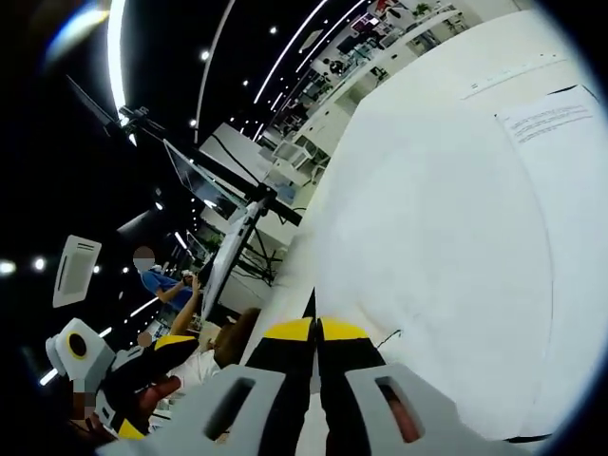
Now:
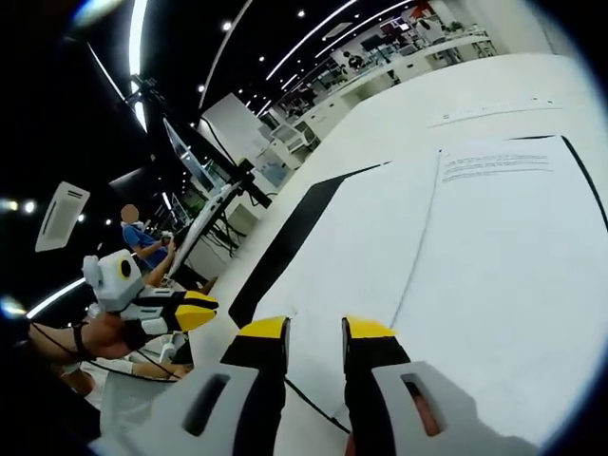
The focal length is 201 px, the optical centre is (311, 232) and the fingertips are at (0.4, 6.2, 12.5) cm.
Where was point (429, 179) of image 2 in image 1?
[503, 143]
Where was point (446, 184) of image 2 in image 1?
[525, 146]
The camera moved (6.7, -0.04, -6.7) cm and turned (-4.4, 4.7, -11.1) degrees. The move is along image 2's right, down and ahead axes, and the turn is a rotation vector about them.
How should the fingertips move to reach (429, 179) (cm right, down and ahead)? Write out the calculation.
Match in image 1: (503, 143)
Lens distortion: too large to triangulate
Estimated depth ≈ 19.2 cm
Right of the camera ≈ 13.3 cm
Down from the camera ≈ -6.0 cm
Offset = (right, down, depth) − fingertips = (13.3, -6.0, 19.2) − (0.4, 6.2, 12.5) = (12.9, -12.2, 6.7) cm
Between the fingers? no
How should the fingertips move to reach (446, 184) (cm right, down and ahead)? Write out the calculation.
Match in image 1: (525, 146)
Lens distortion: too large to triangulate
Estimated depth ≈ 16.8 cm
Right of the camera ≈ 13.9 cm
Down from the camera ≈ -4.9 cm
Offset = (right, down, depth) − fingertips = (13.9, -4.9, 16.8) − (0.4, 6.2, 12.5) = (13.5, -11.1, 4.3) cm
Between the fingers? no
